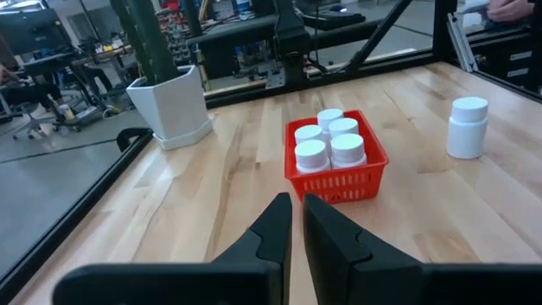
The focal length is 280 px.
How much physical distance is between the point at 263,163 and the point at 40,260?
0.307 m

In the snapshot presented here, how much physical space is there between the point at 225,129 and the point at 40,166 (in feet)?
9.266

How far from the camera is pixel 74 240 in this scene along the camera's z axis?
0.365 metres

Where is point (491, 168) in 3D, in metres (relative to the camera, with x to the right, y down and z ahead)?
(0.237, 0.018, 0.297)

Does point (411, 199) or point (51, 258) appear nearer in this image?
point (411, 199)

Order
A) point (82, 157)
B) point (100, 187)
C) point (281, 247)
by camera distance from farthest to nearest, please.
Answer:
point (82, 157) > point (100, 187) > point (281, 247)

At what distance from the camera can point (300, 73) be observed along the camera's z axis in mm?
673

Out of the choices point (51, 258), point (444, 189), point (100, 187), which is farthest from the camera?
point (100, 187)

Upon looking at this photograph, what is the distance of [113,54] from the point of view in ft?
10.437

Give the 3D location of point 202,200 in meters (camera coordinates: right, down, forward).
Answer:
(-0.090, 0.064, 0.367)

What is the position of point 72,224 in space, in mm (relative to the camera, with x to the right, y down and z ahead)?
(-283, 102, 393)

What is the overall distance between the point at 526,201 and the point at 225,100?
0.540m

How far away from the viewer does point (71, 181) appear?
6.959ft

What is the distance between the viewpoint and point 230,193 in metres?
0.365

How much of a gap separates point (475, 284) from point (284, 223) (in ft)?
0.158

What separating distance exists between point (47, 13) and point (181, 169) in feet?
12.676

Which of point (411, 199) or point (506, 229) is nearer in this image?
point (506, 229)

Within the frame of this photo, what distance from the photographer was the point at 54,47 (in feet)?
10.580

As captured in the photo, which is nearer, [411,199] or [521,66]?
[411,199]

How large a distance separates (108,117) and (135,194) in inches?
128.67

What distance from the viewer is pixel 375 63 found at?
0.627m

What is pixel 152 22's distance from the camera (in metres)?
0.510

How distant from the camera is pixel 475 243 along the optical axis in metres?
0.240
